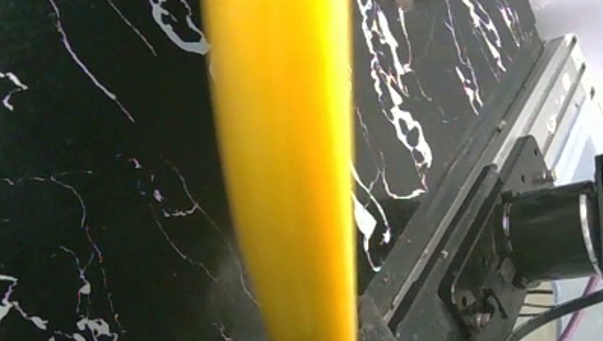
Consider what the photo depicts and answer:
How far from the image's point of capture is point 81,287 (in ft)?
0.692

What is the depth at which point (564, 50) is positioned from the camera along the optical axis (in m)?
0.635

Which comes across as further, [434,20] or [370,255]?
[434,20]

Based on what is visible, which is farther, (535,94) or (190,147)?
(535,94)

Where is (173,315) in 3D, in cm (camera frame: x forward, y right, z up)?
(23.4, -4.5, -5.2)

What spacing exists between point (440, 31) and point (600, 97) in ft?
1.029

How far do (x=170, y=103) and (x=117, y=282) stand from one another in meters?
0.072

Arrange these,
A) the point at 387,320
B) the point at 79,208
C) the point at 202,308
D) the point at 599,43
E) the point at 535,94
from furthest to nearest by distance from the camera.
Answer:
the point at 599,43 > the point at 535,94 > the point at 387,320 > the point at 202,308 > the point at 79,208

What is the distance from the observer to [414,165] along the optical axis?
0.380 m

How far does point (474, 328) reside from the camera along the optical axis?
0.380 m

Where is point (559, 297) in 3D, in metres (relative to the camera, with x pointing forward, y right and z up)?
(0.469, 0.193, -0.094)

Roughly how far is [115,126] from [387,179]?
165mm

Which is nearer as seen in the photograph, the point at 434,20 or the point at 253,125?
the point at 253,125

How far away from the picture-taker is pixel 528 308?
44.1 cm

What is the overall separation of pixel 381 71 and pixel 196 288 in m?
0.183

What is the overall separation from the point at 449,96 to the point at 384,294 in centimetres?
15.7

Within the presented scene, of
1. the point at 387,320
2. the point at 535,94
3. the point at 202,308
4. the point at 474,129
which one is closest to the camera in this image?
the point at 202,308

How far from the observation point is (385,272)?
338 millimetres

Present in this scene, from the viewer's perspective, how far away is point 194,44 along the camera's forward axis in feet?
0.891

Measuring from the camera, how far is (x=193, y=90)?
0.265m

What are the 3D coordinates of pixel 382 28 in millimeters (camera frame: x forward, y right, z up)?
(383, 47, 81)

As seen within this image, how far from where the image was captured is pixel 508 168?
0.465 meters

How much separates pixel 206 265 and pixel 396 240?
0.434 feet
